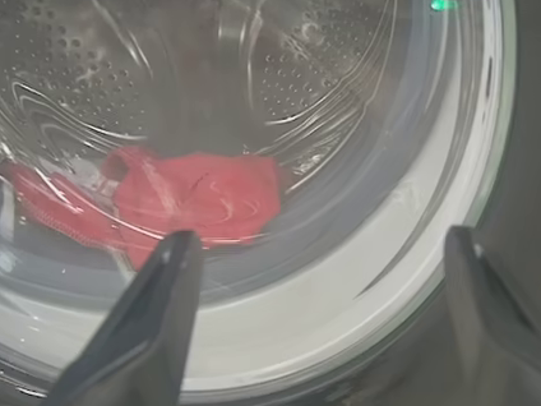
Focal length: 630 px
Tell me how far into the scene the spot at pixel (72,224) sits, measured from the camera. Use cm. Answer in JSON.
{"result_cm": 38.9}
How far back from the lens is the spot at pixel (73,294), in cm? Answer in JSON.
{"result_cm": 36.6}
What's the depth of the spot at pixel (255,198) in this frame, in cm? Answer in JSON.
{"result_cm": 38.2}
what depth is the spot at pixel (272,215) at
Use cm. Answer in JSON.
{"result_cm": 37.9}
